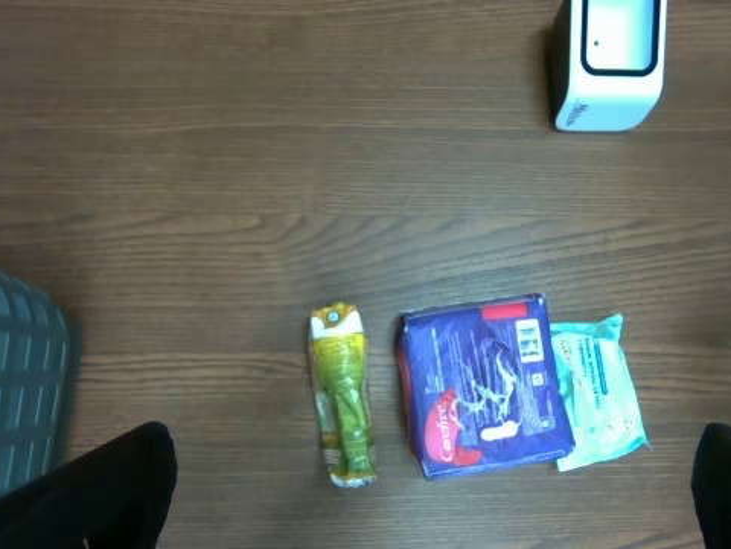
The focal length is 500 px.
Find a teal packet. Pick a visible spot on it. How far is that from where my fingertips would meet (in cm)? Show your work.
Where the fingertips would meet: at (421, 451), depth: about 9.5 cm
Teal packet: at (597, 391), depth: about 41.5 cm
Forward = object depth - fingertip depth = 41.5 - 9.5 = 32.0 cm
Right of the fingertips: about 14.5 cm
Down from the fingertips: about 6.3 cm
Total distance = sqrt(forward^2 + right^2 + down^2) = sqrt(32.0^2 + 14.5^2 + 6.3^2) = 35.7 cm
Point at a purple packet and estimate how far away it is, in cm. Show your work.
Location: (482, 398)
Edges: (470, 304), (496, 467)
Size in pixels = sqrt((496 - 470)^2 + (467 - 304)^2) = 165 px
True size: about 12.4 cm
Depth = focal length * true size / size in pixels = 500 * 12.4 / 165 = 37.6 cm
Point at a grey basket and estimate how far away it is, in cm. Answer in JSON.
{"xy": [8, 349], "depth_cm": 31.2}
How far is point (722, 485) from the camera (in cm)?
8.0
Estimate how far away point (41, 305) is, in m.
0.361
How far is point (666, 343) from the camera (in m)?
0.462
